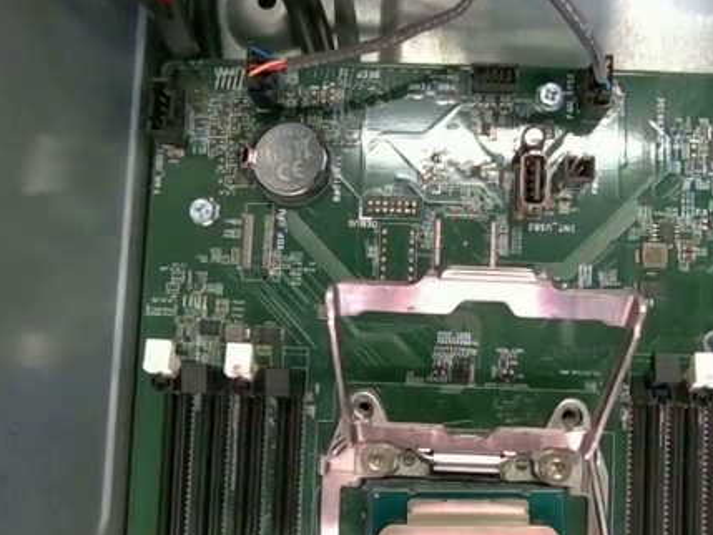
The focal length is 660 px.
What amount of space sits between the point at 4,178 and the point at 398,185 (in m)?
0.093

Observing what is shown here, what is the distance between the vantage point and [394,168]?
183 millimetres

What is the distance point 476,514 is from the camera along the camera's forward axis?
0.149 meters

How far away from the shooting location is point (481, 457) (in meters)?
0.165

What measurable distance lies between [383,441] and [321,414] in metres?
0.020

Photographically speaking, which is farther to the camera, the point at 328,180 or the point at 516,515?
the point at 328,180

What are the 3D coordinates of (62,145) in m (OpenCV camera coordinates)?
(-0.065, -0.027, 0.153)

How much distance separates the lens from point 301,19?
20.3 centimetres

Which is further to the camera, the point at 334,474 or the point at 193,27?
the point at 193,27

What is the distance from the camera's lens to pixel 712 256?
0.559 ft

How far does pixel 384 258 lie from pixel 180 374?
61mm

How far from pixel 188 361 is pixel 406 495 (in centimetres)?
6.6

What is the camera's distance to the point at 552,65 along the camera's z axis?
191mm

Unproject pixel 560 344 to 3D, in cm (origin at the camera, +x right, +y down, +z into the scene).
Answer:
(5.5, 2.1, 17.2)

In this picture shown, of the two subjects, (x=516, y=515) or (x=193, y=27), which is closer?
(x=516, y=515)

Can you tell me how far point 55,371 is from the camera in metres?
0.153

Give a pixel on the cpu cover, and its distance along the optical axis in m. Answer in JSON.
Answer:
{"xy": [388, 303], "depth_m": 0.128}

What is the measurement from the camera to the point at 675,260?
0.172m
